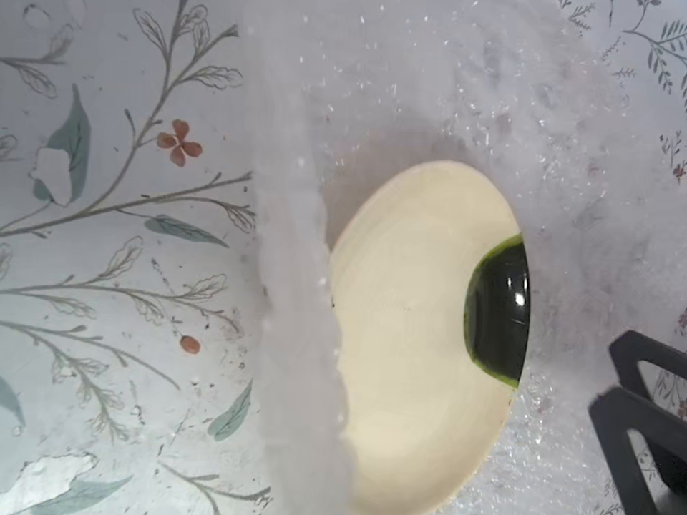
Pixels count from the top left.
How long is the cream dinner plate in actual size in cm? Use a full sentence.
In real life, the cream dinner plate is about 15.7 centimeters long.
